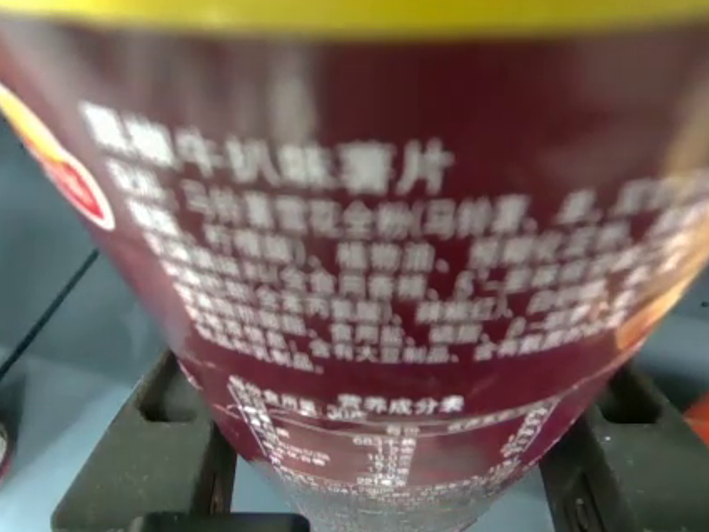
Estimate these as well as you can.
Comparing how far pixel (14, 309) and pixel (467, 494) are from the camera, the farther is pixel (14, 309).
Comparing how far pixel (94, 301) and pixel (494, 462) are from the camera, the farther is pixel (94, 301).
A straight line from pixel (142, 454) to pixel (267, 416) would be 2.5 cm long.
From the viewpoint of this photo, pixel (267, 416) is 6.5 cm away.
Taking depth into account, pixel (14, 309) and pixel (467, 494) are 34.7 cm apart.
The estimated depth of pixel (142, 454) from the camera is 7.7 cm.
